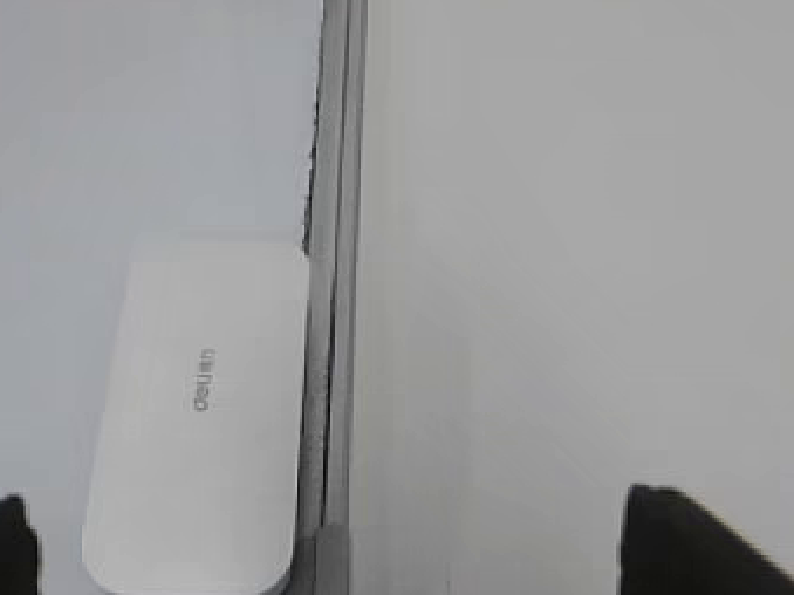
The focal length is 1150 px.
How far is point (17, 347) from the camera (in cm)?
39.6
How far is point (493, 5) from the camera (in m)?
0.51
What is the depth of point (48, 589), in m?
0.34
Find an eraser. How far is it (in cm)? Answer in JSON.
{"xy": [200, 422], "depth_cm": 36.9}
